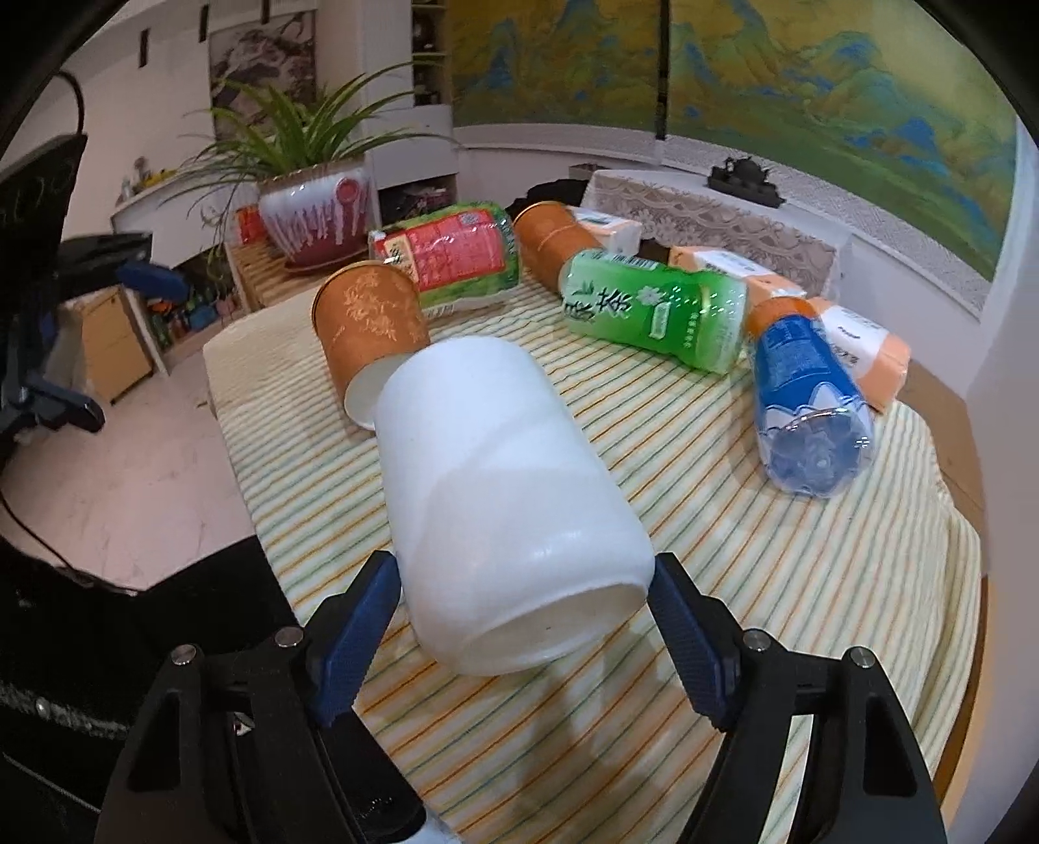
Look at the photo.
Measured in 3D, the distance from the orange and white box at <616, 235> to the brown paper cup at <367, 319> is 27.5 centimetres.
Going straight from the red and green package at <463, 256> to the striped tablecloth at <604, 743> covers 27.5 centimetres.
